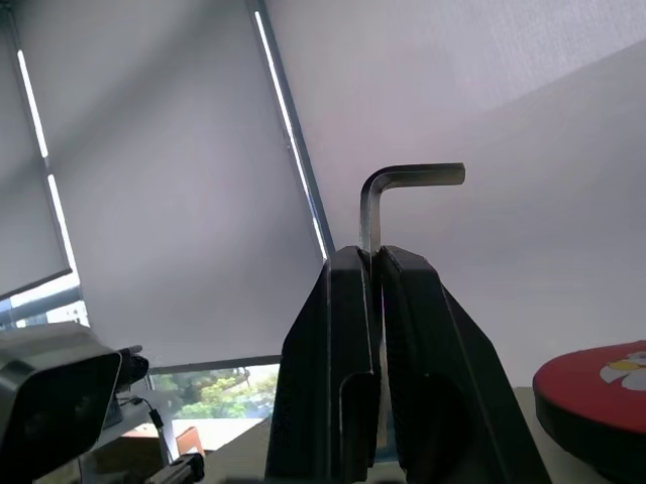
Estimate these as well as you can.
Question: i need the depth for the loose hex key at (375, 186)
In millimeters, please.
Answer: 99 mm

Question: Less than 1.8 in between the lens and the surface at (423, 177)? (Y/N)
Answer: N

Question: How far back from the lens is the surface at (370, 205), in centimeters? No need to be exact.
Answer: 10 cm

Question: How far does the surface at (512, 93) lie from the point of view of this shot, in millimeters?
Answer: 586 mm

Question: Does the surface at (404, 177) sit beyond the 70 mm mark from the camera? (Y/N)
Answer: Y

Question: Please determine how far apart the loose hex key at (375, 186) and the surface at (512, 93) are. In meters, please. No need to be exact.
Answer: 0.60 m

